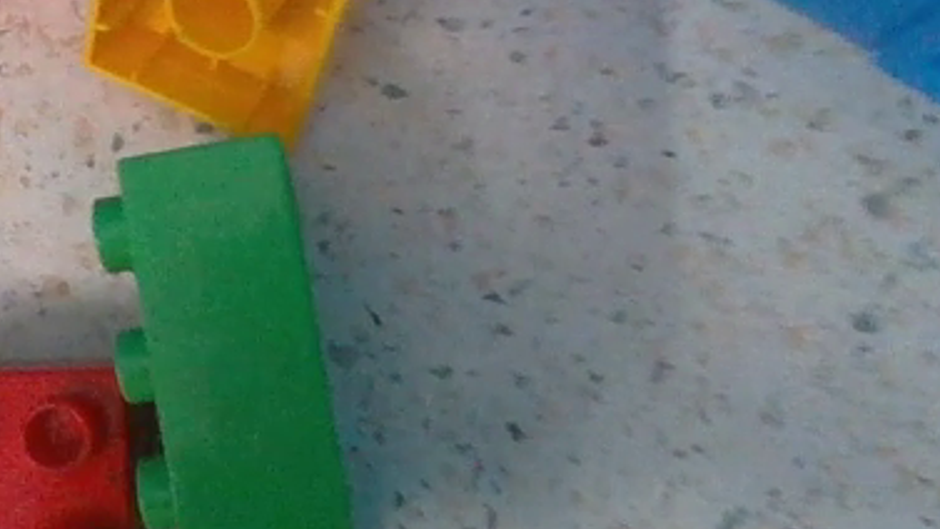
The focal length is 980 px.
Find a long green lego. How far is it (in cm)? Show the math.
Pixel: (203, 223)
Edges: (163, 433), (330, 403)
Apparent size = √((330 - 163)² + (433 - 403)²) = 170 px
Physical size ≈ 1.9 cm
Depth = focal length × physical size / apparent size = 980 × 1.9 / 170 = 11.0 cm
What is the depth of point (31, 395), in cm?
12.3
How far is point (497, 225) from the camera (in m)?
0.14
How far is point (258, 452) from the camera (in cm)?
11.1
